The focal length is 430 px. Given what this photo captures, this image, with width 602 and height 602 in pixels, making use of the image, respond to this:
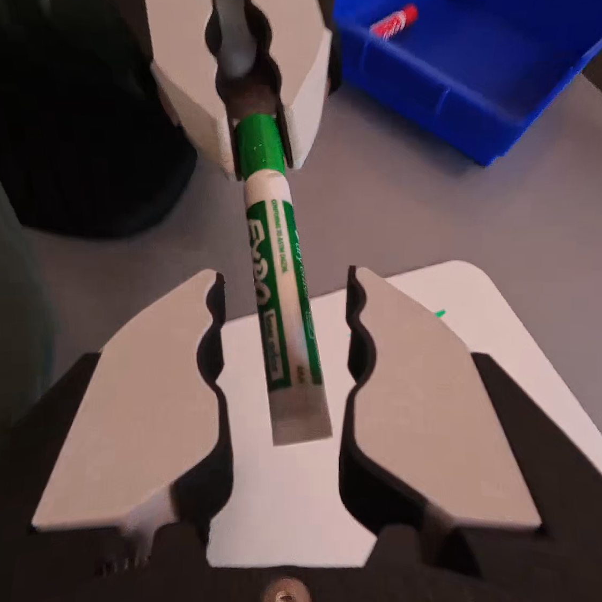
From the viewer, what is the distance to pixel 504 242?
0.325 meters

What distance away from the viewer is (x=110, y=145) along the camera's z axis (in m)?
0.274

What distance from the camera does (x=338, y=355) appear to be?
9.70 inches

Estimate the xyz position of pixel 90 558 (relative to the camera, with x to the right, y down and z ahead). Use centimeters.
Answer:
(-2.8, 3.4, 5.7)

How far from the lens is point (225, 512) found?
19.4cm

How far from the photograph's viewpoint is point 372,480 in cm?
7.0

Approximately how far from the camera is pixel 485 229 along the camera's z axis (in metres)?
0.328

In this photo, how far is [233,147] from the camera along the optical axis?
0.160 metres

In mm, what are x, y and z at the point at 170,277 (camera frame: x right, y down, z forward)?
(-78, -14, 252)

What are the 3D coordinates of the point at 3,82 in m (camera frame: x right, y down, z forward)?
(-0.201, -0.147, 0.284)

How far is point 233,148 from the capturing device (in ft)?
0.524

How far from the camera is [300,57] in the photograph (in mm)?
165
